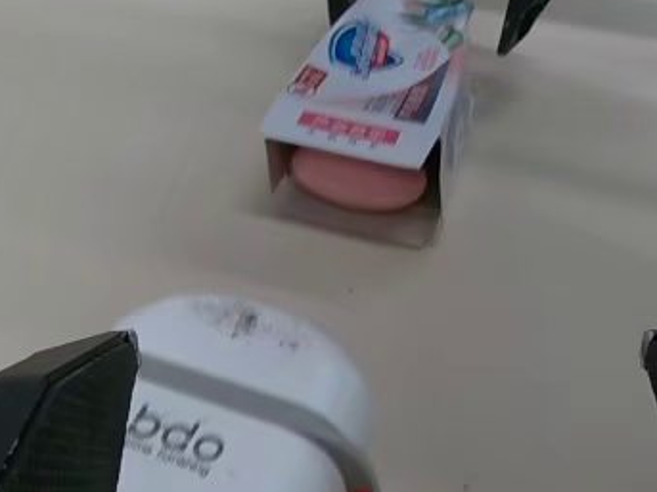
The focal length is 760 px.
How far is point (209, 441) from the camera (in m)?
0.138
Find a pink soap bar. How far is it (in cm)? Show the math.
Location: (364, 180)
Endpoints: (292, 171), (420, 196)
Span in pixels = √((420 − 292)² + (196 − 171)²) = 130 px
Real span ≈ 4.3 cm
Depth = focal length × real span ÷ span in pixels = 760 × 4.3 ÷ 130 = 25.1 cm
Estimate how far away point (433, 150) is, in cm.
25.3
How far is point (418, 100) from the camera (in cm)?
26.1
